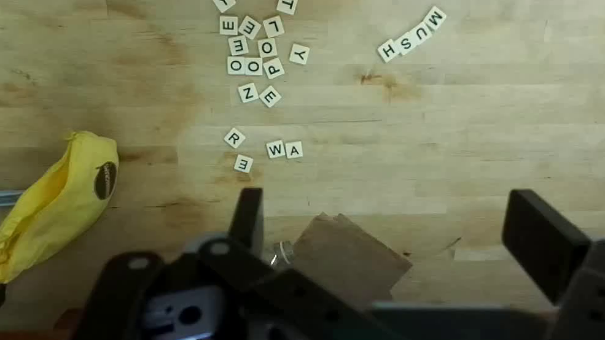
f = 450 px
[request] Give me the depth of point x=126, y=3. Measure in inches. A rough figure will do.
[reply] It's 18 in away.
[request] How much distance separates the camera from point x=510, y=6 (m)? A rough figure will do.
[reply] Roughly 0.48 m.
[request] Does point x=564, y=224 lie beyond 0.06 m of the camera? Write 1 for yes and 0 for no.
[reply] 1
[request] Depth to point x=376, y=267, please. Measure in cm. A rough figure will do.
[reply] 59 cm, roughly.
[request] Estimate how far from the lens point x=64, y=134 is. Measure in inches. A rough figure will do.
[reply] Somewhere near 20 in.
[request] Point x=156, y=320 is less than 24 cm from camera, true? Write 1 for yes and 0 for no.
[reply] 1
